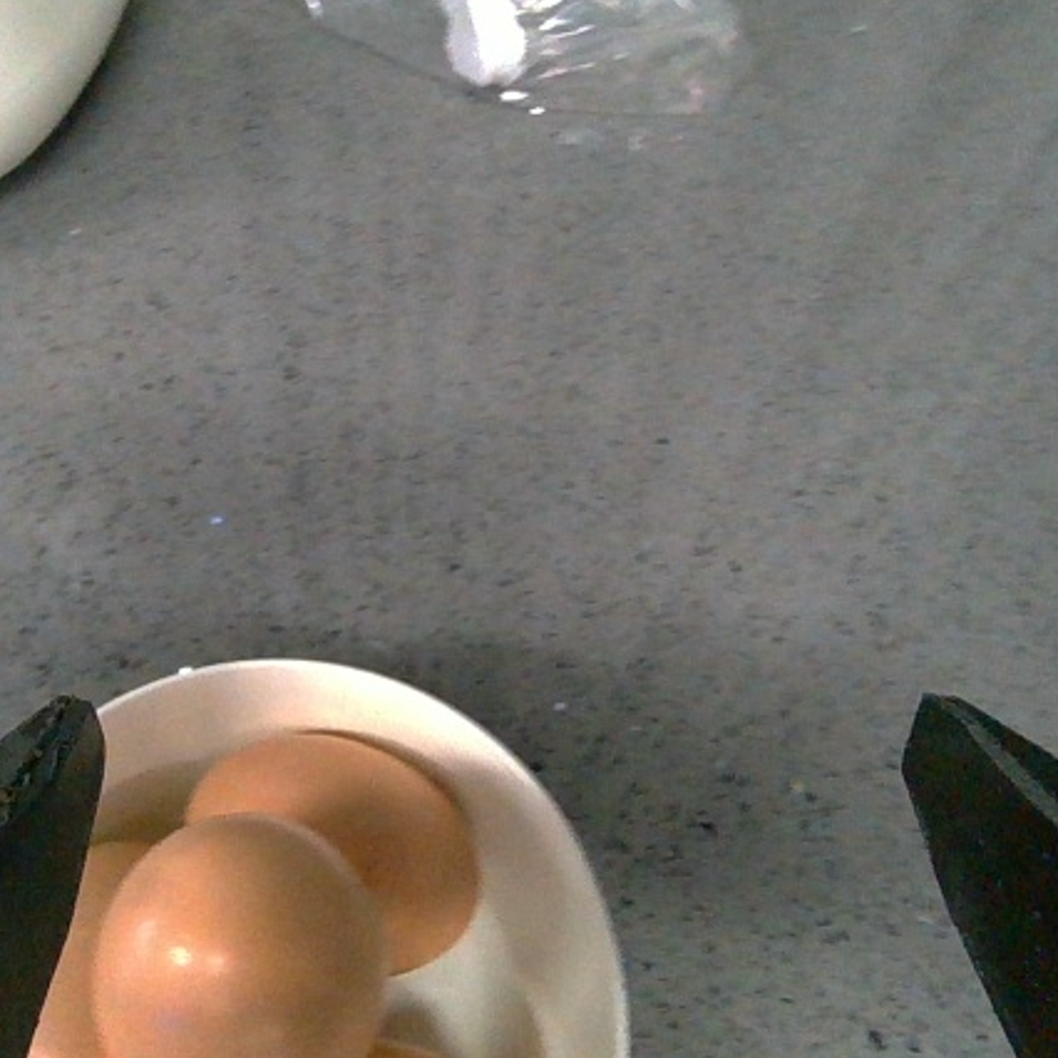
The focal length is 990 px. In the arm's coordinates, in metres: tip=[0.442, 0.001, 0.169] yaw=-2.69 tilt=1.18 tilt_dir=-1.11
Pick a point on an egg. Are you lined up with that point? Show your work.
Egg: at (242, 952)
Going straight down, the gripper lands at: (446, 958)
Error right in the image ~ -0.029 m
Error up in the image ~ -0.012 m
Image right, in the arm's axes = (cos(yaw), sin(yaw)) = (cos(-2.69), sin(-2.69)) = (-0.900, -0.436)
Image up, in the arm's axes = (-sin(yaw), cos(yaw)) = (0.436, -0.900)
Move = error right * image right + error up * image up = -0.029 * (-0.900, -0.436) + (-0.012) * (0.436, -0.900) = (0.021, 0.023) m
Target = tip + move = (0.442, 0.001) + (0.021, 0.023) = (0.463, 0.024) m
Distance to move = sqrt(0.021**2 + 0.023**2) = 0.031 m
Lined up (within 0.02 m)? 0.031 >= 0.02, so no
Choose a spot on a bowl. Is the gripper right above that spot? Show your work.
Bowl: at (522, 1002)
Going straight down, the gripper lands at: (446, 958)
Error right in the image ~ 0.014 m
Error up in the image ~ -0.006 m
Image right, in the arm's axes = (cos(yaw), sin(yaw)) = (cos(-2.69), sin(-2.69)) = (-0.900, -0.436)
Image up, in the arm's axes = (-sin(yaw), cos(yaw)) = (0.436, -0.900)
Move = error right * image right + error up * image up = 0.014 * (-0.900, -0.436) + (-0.006) * (0.436, -0.900) = (-0.015, -0.001) m
Target = tip + move = (0.442, 0.001) + (-0.015, -0.001) = (0.427, 0.000) m
Distance to move = sqrt((-0.015)**2 + (-0.001)**2) = 0.015 m
Lined up (within 0.02 m)? 0.015 < 0.02, so yes
